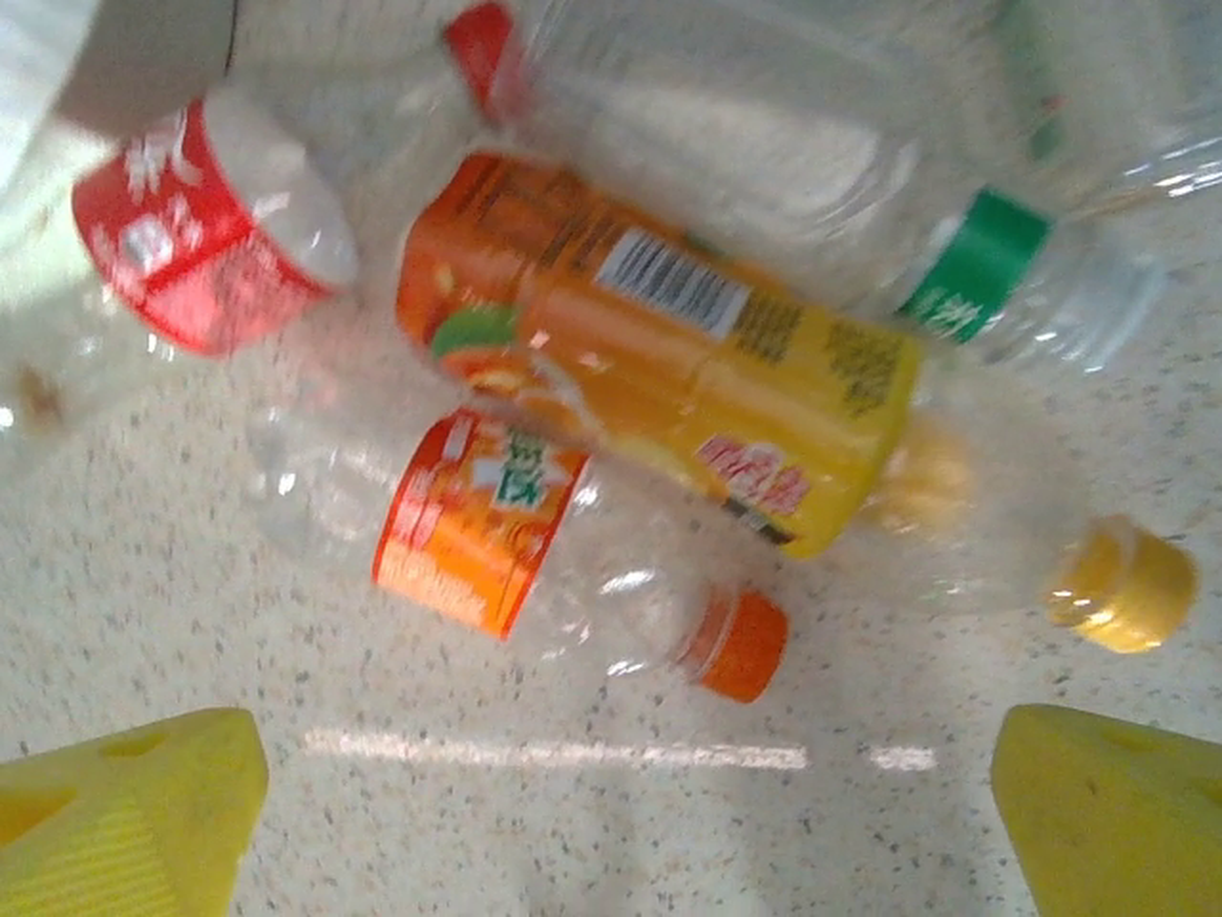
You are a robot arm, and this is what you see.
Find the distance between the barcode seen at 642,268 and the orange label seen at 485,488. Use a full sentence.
The direct distance between the barcode seen at 642,268 and the orange label seen at 485,488 works out to 6.7 cm.
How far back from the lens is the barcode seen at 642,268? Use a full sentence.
The barcode seen at 642,268 lies at roughly 17.6 cm from the camera.
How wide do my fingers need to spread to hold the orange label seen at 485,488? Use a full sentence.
Width-wise, the orange label seen at 485,488 comes in at 4.1 cm.
